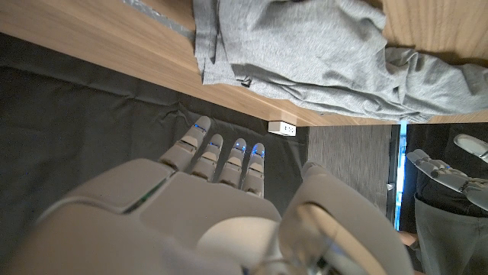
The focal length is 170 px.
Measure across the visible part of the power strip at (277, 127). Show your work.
True size ≈ 15.2 cm
Endpoints: (267, 125), (296, 131)
Apparent size = sqrt((296 - 267)^2 + (131 - 125)^2) = 30 px
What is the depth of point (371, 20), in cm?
16.6
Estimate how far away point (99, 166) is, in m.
0.377
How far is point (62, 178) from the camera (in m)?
0.338
